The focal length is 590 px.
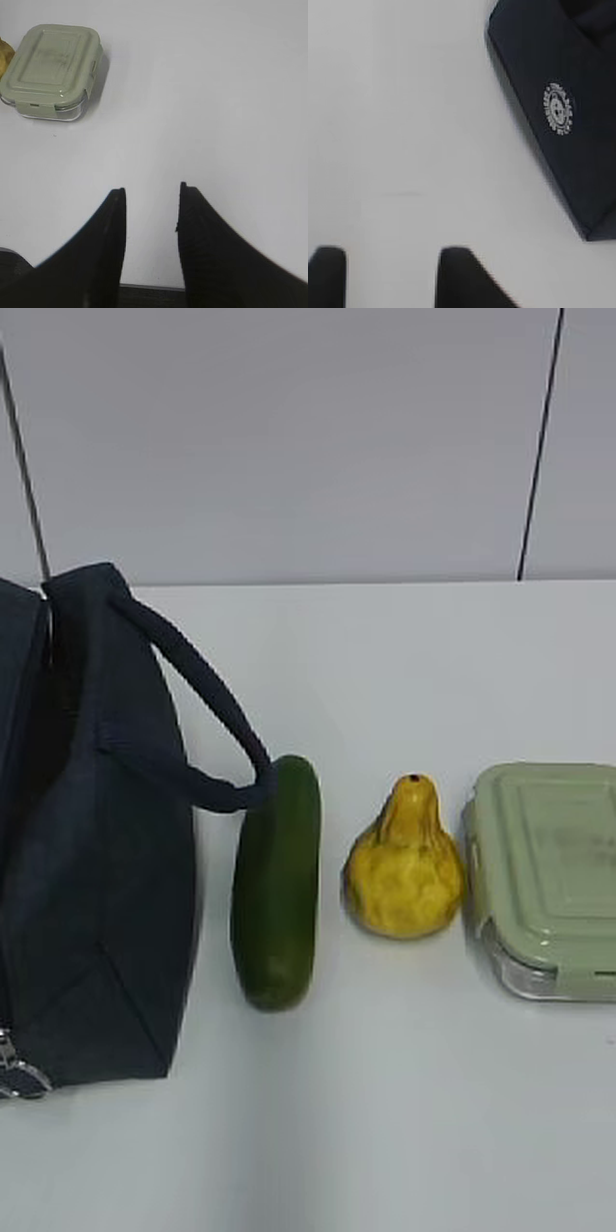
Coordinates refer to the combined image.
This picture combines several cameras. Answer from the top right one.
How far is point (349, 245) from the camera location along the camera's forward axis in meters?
0.378

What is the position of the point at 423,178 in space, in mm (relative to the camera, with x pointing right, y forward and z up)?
(-27, 417, -17)

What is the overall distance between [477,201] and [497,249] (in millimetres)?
37

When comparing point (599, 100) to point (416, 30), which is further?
point (416, 30)

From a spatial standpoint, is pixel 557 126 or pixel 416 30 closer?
pixel 557 126

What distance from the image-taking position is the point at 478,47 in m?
0.509

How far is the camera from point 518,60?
1.470 ft

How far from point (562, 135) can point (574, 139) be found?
1.4cm

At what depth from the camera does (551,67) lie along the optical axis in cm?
40.0

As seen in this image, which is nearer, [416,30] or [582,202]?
[582,202]

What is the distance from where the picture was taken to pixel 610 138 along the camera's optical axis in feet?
1.152

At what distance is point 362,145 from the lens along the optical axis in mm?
430

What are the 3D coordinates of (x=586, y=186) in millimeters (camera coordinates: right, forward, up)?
(75, 379, -19)

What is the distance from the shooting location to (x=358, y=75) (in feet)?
1.556

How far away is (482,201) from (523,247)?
0.041 m

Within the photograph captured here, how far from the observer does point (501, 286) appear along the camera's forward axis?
0.372 m

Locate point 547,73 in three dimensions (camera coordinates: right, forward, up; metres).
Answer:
(0.056, 0.404, 0.054)

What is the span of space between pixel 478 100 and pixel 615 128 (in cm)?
14.5

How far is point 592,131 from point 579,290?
0.315ft

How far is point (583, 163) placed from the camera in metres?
0.378

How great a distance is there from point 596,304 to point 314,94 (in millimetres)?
250
